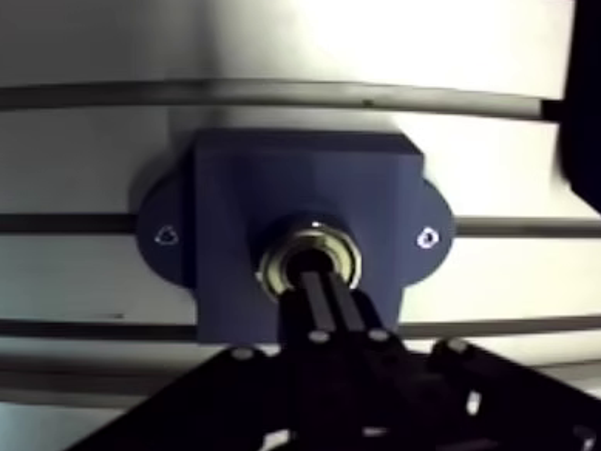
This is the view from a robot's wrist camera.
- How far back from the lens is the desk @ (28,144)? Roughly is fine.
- 8 inches
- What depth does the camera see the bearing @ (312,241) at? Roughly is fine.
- 7 inches
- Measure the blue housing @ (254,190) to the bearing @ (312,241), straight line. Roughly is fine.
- 1 inch
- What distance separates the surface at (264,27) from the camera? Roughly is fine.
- 8 inches
